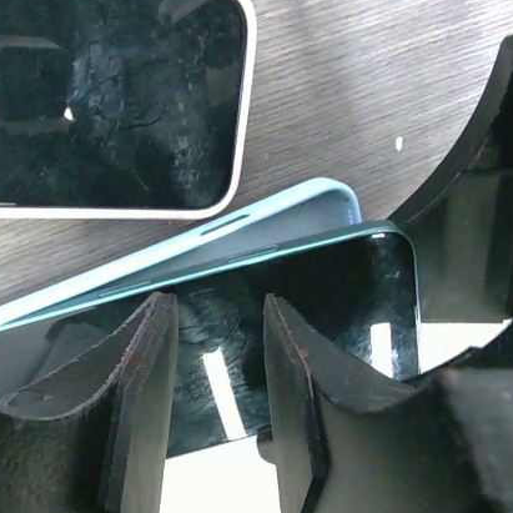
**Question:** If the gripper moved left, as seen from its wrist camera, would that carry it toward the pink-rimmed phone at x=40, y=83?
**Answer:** Yes.

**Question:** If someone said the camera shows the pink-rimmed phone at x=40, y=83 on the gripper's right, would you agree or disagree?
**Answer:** Disagree.

